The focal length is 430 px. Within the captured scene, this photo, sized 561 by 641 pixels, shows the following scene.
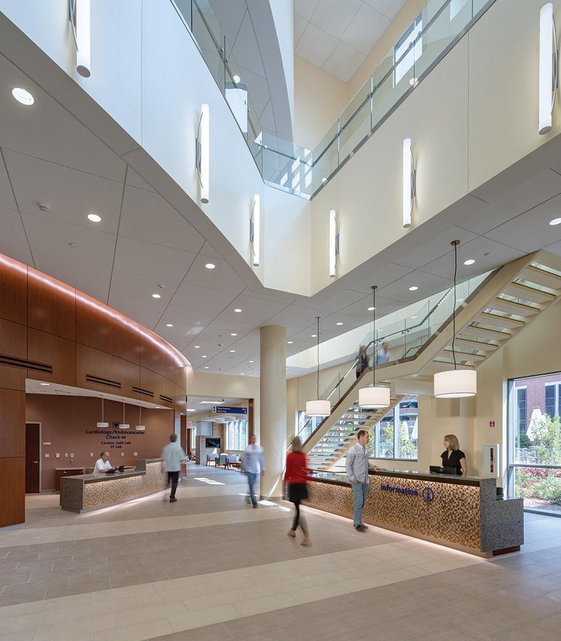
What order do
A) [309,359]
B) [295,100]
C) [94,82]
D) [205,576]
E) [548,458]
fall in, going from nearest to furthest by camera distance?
[94,82] → [205,576] → [548,458] → [295,100] → [309,359]

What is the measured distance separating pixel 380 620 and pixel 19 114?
607 centimetres

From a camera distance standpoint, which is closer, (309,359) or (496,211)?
(496,211)

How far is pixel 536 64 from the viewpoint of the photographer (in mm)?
5106

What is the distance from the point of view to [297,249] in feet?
33.2

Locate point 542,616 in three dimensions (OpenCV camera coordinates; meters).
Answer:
(2.55, 2.88, 4.15)

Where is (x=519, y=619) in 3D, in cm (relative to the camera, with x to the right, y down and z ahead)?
(230, 287, 410)

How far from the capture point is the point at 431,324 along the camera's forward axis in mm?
10376

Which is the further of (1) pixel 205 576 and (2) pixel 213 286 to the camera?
(2) pixel 213 286

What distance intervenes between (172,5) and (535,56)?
455cm

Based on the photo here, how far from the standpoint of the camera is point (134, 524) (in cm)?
861

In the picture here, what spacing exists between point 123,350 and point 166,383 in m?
4.42

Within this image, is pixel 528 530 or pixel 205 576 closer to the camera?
pixel 205 576

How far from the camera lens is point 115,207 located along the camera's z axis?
6.11m

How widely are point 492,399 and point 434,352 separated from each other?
9.14 ft

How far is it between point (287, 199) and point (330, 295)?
2.47m

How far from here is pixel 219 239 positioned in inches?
281

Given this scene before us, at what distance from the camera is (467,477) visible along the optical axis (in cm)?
658

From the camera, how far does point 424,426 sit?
13.7 m

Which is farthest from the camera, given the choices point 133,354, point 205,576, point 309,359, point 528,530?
point 309,359

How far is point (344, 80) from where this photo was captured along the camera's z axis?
1844 cm

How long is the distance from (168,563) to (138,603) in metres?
1.47

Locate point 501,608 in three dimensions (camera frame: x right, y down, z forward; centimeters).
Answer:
(224, 293, 433)
